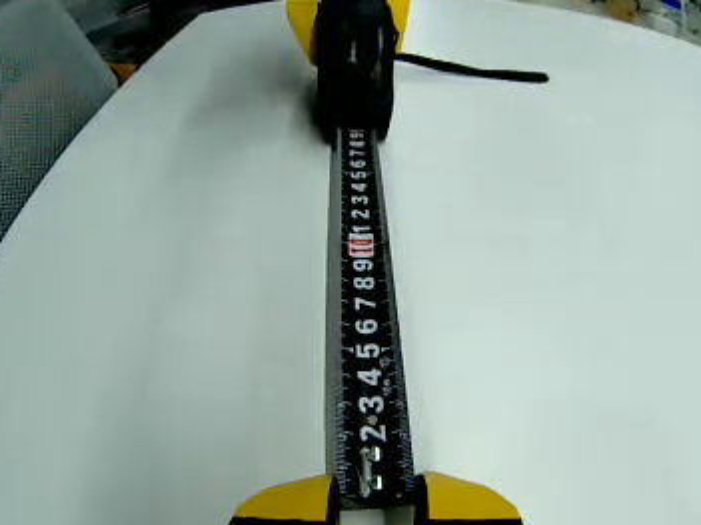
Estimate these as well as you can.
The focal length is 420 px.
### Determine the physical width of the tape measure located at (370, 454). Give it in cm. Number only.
2.4

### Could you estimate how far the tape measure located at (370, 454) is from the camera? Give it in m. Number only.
0.120

